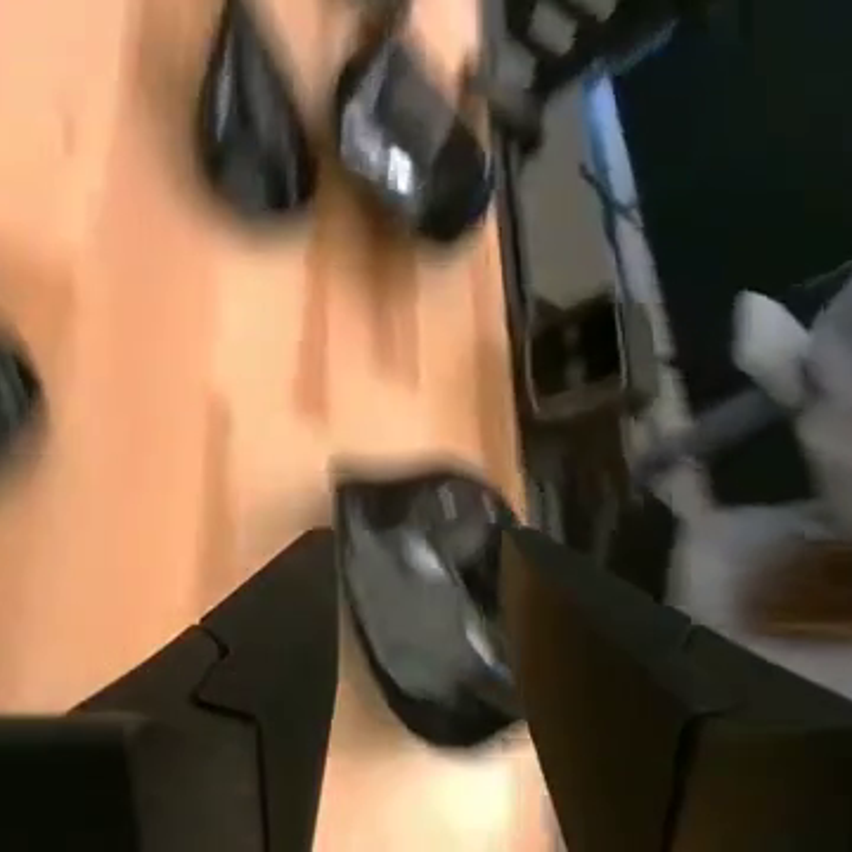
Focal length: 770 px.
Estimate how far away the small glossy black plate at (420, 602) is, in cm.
22.6
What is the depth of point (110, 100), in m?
0.245
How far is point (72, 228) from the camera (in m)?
0.222
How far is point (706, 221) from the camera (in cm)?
210.8
